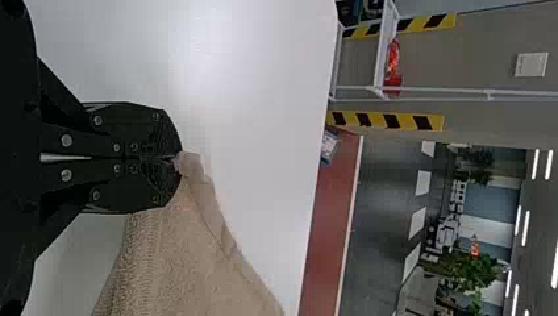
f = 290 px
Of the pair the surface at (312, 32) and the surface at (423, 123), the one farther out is the surface at (423, 123).
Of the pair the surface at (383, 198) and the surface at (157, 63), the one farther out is the surface at (383, 198).
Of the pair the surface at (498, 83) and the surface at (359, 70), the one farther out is the surface at (359, 70).
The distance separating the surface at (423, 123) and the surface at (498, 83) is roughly 0.43 m.
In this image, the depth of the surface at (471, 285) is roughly 7.32 m.
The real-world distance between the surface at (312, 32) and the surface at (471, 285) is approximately 9.23 m.
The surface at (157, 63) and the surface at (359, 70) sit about 2.01 m from each other.
